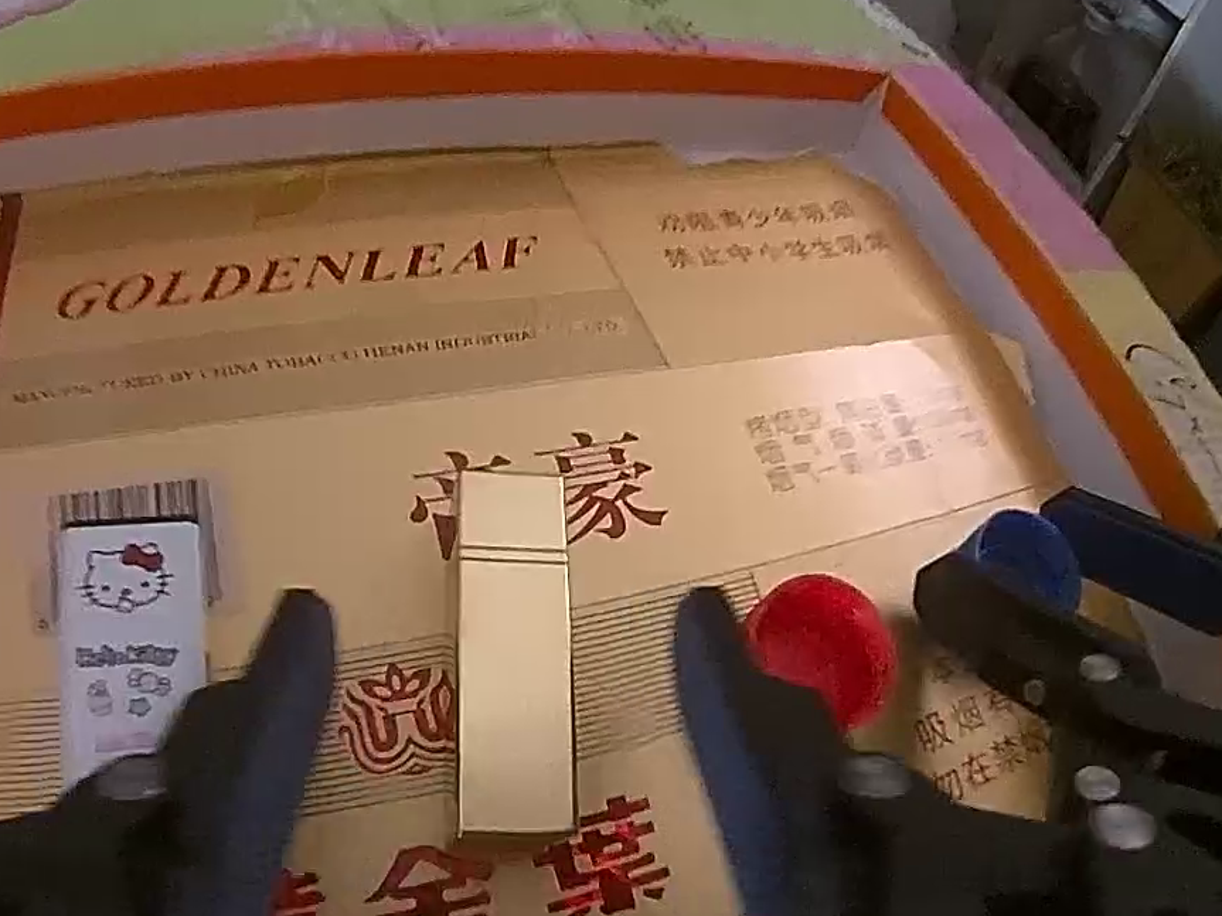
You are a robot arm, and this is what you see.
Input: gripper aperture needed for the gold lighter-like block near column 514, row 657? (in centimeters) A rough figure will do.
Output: about 2 cm
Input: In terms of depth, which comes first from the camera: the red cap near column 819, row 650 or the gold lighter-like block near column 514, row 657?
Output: the gold lighter-like block
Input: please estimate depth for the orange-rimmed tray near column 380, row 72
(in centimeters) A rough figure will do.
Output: about 21 cm
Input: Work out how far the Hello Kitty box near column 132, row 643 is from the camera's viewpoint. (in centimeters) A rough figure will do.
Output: about 12 cm
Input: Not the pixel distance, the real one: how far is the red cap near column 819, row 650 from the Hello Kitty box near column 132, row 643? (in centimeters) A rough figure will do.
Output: about 12 cm
